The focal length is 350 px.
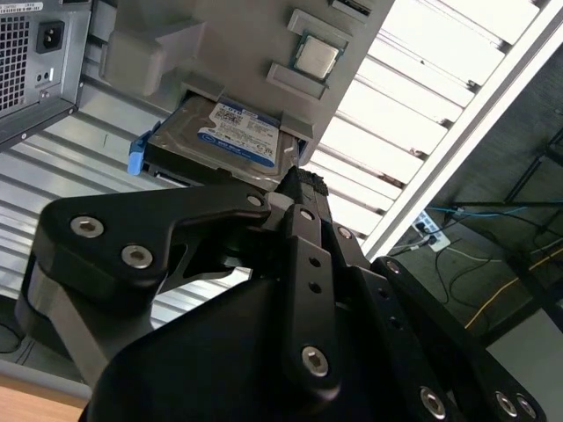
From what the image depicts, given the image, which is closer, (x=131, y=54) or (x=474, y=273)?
(x=131, y=54)

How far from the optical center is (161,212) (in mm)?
87

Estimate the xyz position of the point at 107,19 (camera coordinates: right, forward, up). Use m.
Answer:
(-0.157, 0.316, 0.174)

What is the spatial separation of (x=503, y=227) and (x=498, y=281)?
327 mm

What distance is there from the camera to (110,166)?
396 millimetres

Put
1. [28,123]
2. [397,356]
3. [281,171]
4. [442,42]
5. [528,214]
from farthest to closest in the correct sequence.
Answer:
1. [528,214]
2. [442,42]
3. [28,123]
4. [281,171]
5. [397,356]

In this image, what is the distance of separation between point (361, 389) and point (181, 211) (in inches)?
2.33

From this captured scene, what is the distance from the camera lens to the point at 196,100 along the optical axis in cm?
29.7

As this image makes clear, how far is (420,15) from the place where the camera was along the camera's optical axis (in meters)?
0.304

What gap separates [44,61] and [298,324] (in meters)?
0.341

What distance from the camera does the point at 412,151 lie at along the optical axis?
375 mm

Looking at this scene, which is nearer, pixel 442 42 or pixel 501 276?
pixel 442 42

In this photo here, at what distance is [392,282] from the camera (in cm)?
11.0

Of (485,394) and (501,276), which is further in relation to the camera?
(501,276)

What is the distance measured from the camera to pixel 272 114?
347 mm

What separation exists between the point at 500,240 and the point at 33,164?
1.549m

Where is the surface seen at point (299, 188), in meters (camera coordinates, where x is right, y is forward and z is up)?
(0.008, 0.147, 0.009)

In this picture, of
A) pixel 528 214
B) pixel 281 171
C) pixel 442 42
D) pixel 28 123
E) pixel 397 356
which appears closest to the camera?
pixel 397 356

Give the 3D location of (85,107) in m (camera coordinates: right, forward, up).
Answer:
(-0.202, 0.360, 0.106)

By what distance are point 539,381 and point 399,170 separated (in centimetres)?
164.8

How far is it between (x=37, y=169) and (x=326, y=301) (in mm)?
440

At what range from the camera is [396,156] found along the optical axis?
0.376 meters

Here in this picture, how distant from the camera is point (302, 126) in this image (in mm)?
339
